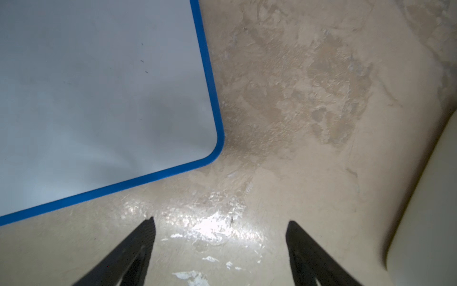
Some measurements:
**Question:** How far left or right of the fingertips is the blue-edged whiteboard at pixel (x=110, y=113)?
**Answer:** 2.9 inches left

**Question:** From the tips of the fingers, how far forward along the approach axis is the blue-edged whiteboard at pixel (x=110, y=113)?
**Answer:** 1.6 inches

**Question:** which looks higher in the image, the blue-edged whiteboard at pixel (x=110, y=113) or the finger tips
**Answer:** the blue-edged whiteboard at pixel (x=110, y=113)

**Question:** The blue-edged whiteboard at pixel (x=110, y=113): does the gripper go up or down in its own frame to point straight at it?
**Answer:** up

